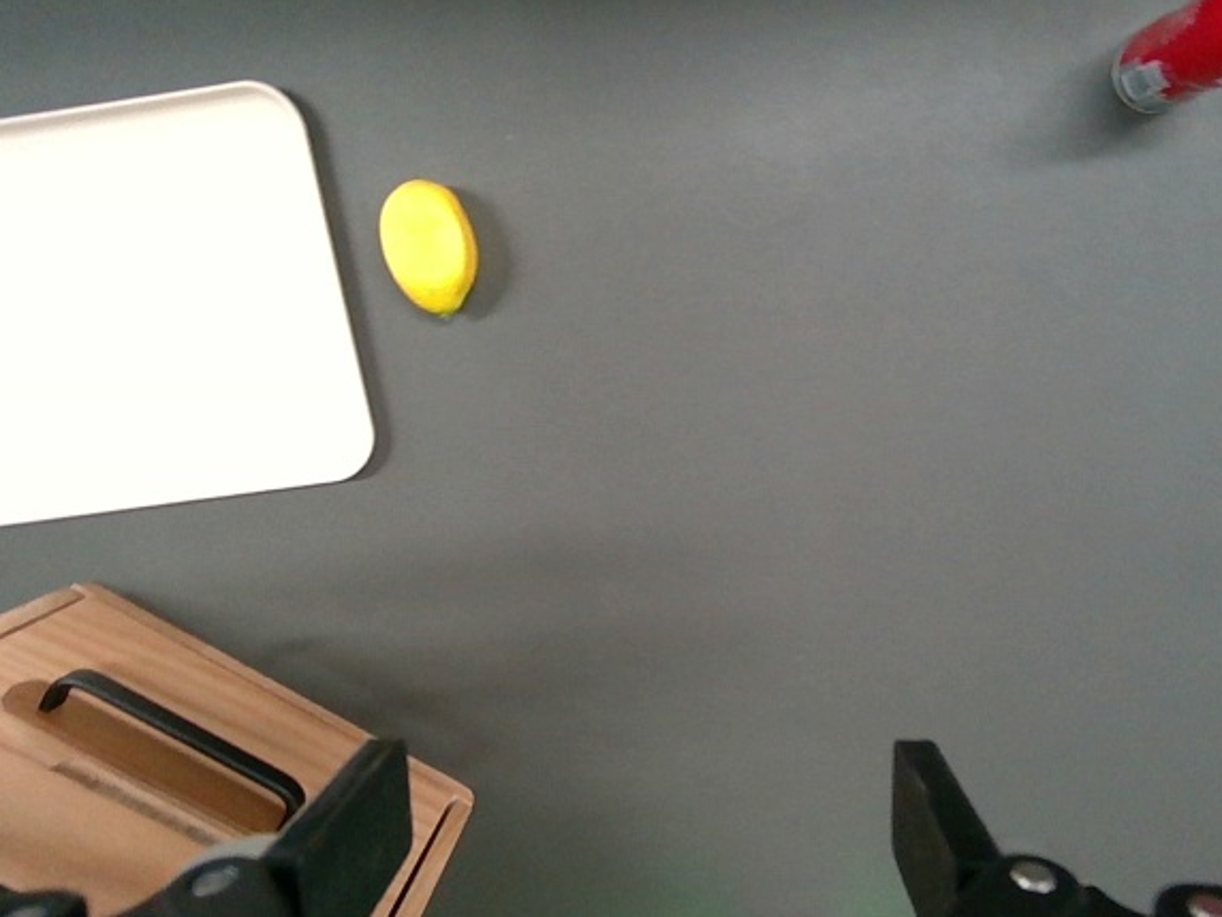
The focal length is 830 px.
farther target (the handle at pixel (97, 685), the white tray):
the white tray
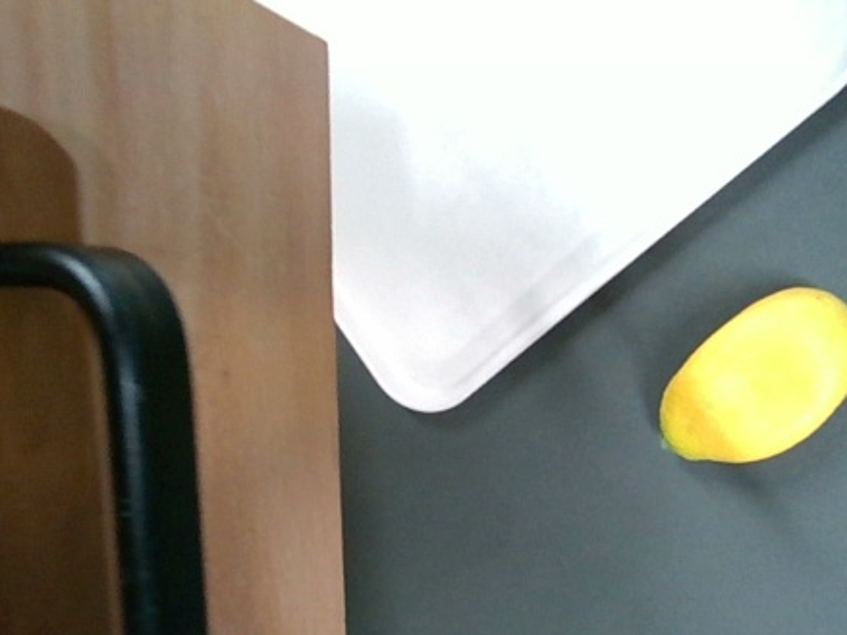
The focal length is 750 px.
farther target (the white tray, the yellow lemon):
the white tray
